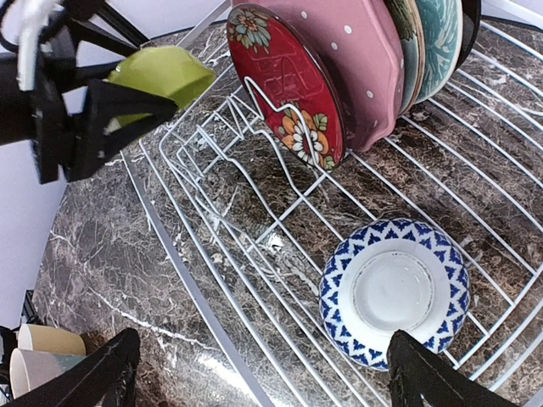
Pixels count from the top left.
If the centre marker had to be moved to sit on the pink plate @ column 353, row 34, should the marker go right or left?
right
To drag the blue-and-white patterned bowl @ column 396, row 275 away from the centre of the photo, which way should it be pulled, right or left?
right
